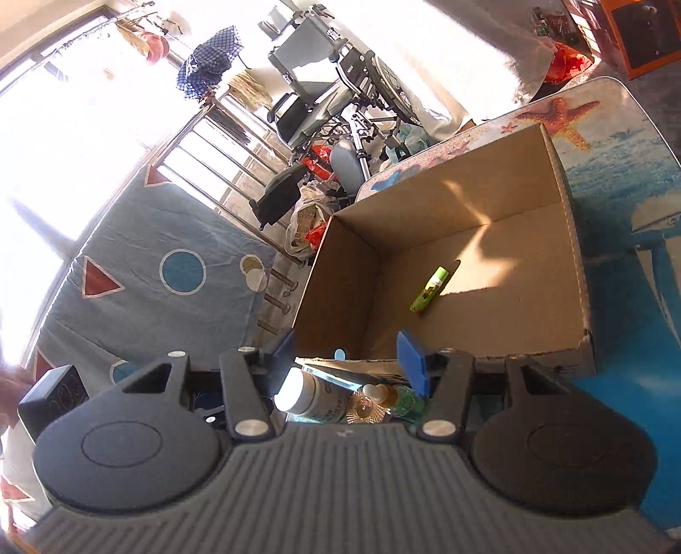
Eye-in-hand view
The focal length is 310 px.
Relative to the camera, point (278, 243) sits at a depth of 71.4 inches.
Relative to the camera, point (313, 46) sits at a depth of 57.3 inches.
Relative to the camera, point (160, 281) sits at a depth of 48.4 inches.
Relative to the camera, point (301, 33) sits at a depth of 56.4 inches.
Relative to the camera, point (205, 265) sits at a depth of 55.1 inches.
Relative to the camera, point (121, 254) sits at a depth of 44.5 inches.
